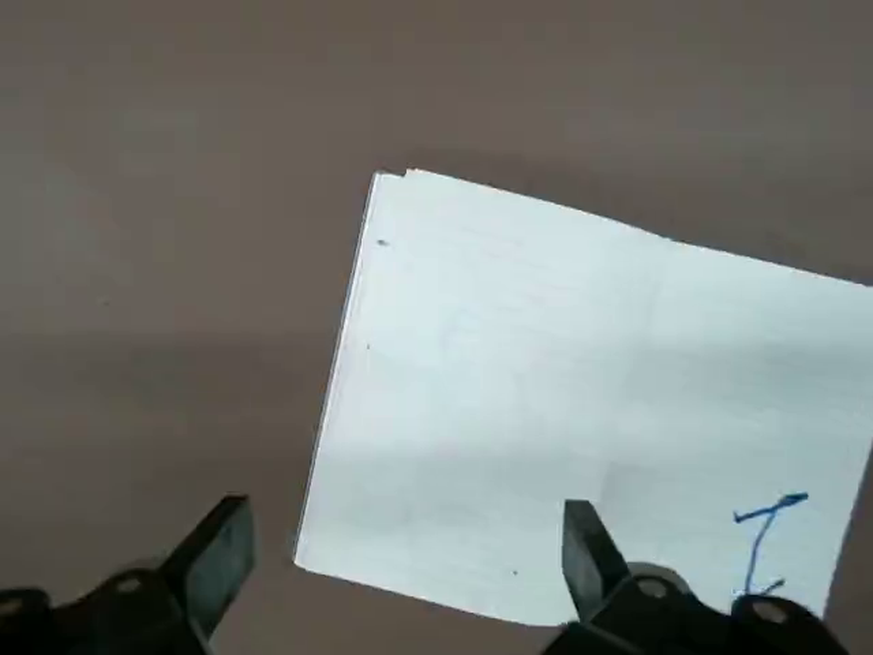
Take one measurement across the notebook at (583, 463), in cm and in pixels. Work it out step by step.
Real size ≈ 21.4 cm
Endpoints: (543, 624), (642, 231)
Apparent size = √((642 − 543)² + (624 − 231)²) = 405 px
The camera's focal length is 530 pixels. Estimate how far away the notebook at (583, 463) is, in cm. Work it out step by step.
Distance from the camera = focal length × real size / apparent size = 530 × 21.4 / 405 = 28.0 cm
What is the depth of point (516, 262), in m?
0.27
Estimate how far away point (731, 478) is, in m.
0.28
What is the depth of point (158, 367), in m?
0.27
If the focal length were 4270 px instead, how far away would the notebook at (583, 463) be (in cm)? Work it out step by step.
Distance from the camera = focal length × real size / apparent size = 4270 × 21.4 / 405 = 225.6 cm
